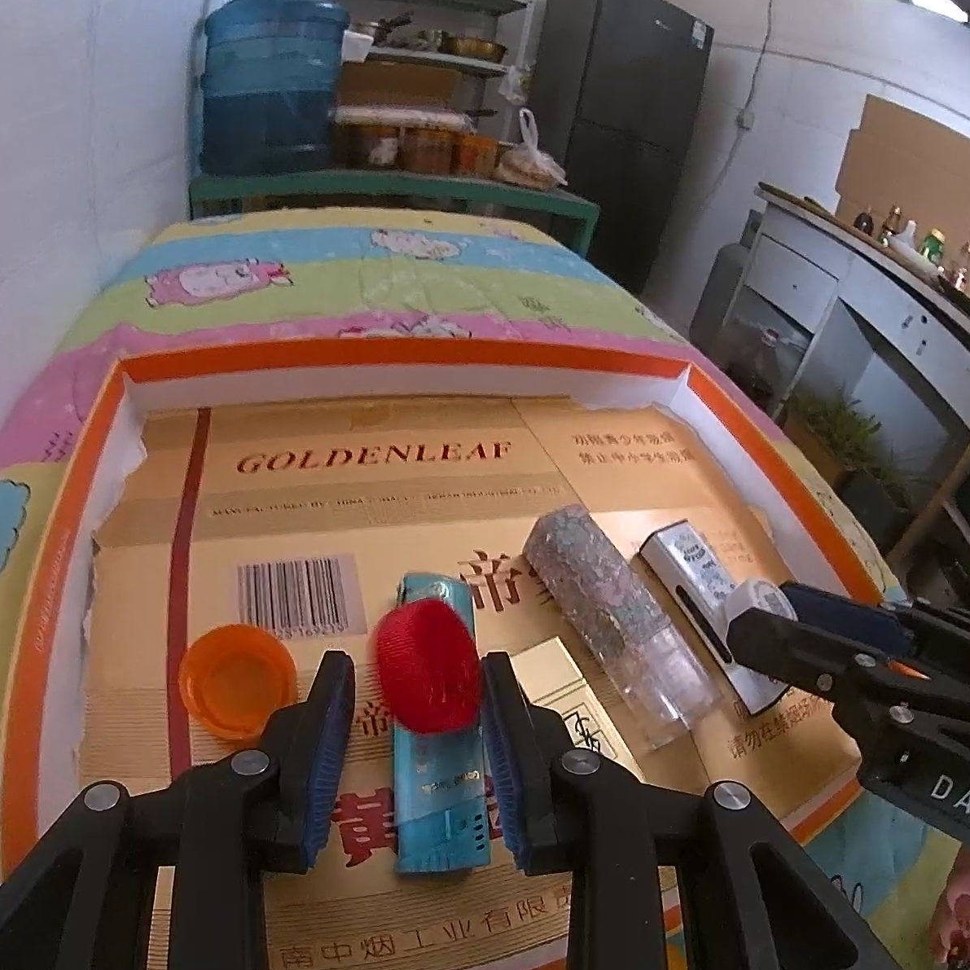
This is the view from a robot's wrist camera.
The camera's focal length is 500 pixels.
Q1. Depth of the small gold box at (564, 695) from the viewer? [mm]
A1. Depth: 120 mm.

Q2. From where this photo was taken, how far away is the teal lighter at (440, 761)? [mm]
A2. About 111 mm from the camera.

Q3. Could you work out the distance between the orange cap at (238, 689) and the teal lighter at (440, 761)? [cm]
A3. Just about 5.3 cm.

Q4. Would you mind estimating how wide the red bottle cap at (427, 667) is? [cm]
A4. Something like 2.5 cm.

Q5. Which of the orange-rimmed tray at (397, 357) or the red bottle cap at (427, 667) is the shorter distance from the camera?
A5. The red bottle cap.

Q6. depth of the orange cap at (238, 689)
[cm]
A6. Roughly 11.7 cm from the viewpoint.

